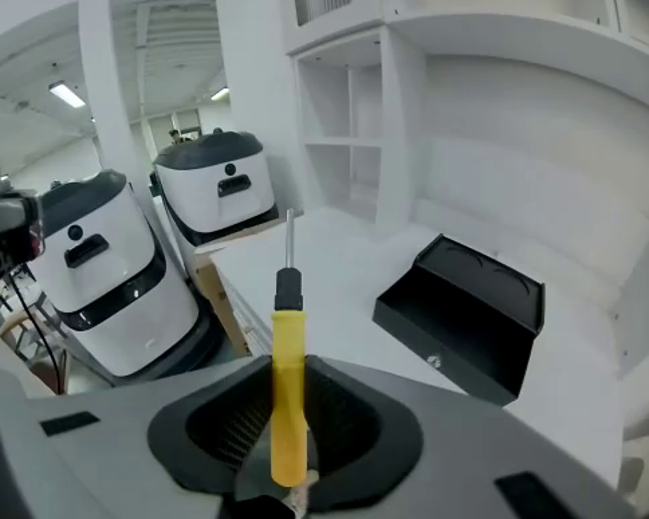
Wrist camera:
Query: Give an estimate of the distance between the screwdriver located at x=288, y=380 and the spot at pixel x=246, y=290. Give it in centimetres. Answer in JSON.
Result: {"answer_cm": 33.2}
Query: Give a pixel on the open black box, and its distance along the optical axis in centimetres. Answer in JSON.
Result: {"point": [464, 313], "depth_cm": 32.0}
